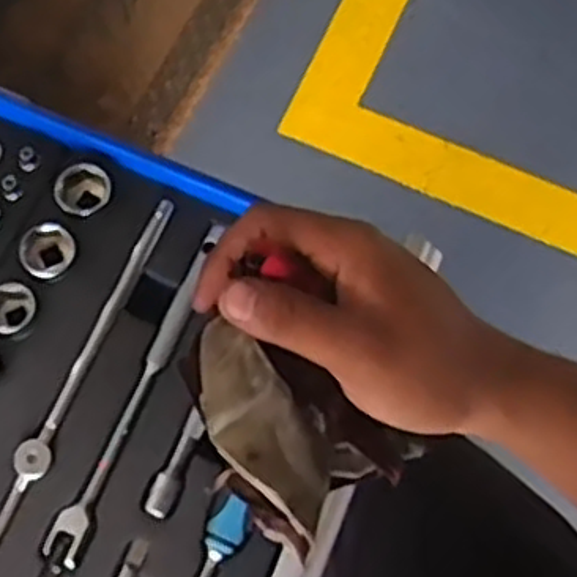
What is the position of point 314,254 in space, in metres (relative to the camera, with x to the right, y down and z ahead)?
(0.011, -0.014, 0.386)

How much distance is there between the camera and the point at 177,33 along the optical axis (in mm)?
1487

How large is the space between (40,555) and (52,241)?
0.507ft

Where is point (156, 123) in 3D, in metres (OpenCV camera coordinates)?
(-0.210, -0.263, 1.442)

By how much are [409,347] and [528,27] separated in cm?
130.7

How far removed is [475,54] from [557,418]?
128.9 cm

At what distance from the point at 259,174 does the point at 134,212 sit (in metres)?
0.97

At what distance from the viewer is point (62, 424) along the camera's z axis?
461mm

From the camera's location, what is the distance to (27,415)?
461mm

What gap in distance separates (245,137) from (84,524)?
1068mm

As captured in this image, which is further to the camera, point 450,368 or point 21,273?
point 21,273

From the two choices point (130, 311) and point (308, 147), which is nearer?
point (130, 311)

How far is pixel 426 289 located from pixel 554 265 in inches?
42.87

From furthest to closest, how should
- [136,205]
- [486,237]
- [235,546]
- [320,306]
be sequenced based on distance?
[486,237], [136,205], [235,546], [320,306]

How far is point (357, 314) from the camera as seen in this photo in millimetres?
373

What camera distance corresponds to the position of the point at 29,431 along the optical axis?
1.506 ft

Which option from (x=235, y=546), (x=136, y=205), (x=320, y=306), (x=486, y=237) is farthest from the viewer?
(x=486, y=237)

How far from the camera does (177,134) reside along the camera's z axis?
144.8 centimetres

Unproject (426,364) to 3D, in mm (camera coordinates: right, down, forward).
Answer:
(56, 31, 376)

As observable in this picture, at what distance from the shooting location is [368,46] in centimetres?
154.2

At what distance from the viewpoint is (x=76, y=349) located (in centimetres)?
47.8

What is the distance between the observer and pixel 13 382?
0.46 meters

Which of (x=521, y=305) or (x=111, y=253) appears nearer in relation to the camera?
(x=111, y=253)
